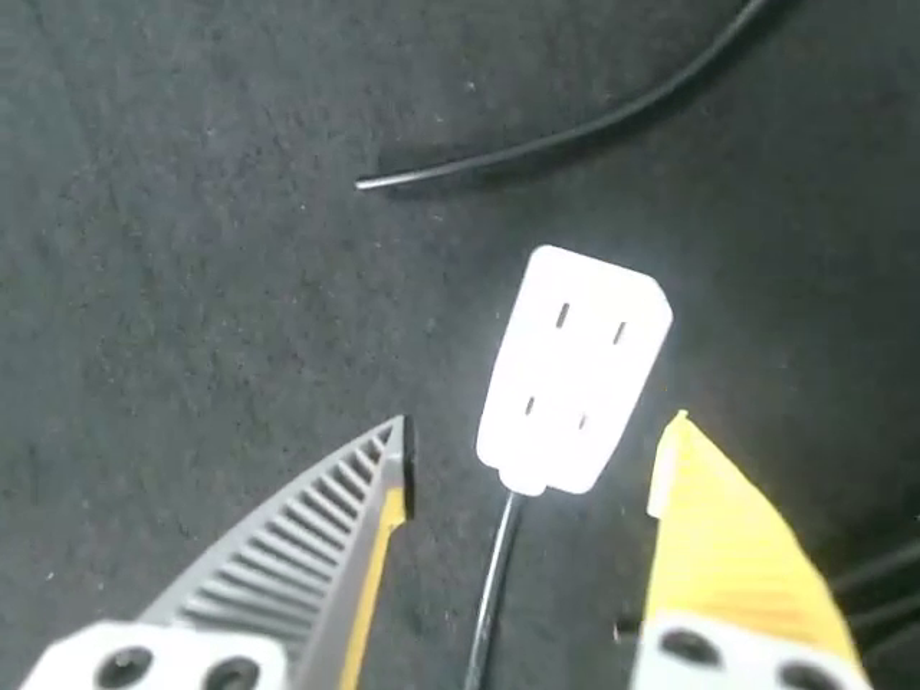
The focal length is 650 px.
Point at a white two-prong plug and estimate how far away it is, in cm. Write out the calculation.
Position in the image: (590, 322)
Opposite edges: (532, 494), (609, 264)
Size in the image = √((609 - 532)² + (494 - 264)²) = 243 px
Real size ≈ 6.0 cm
Depth = focal length · real size / size in the image = 650 · 6.0 / 243 = 16.0 cm
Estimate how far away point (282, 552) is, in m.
0.091
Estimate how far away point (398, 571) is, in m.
0.173
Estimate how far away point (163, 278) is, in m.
0.165
